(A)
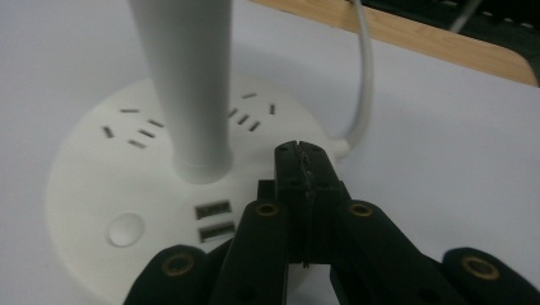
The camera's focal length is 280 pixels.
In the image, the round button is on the left.
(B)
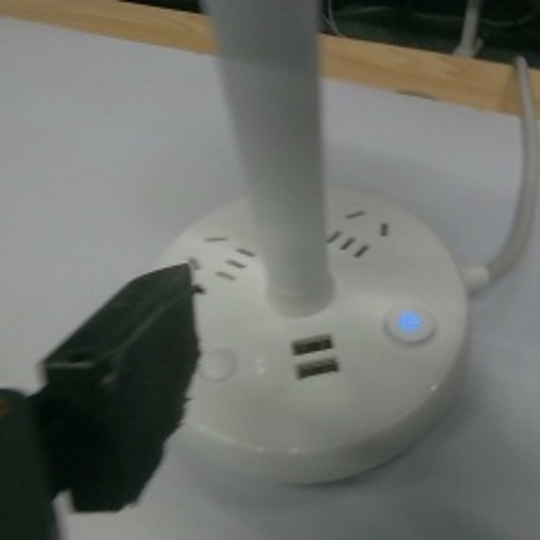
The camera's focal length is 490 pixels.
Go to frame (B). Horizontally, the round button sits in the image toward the right.
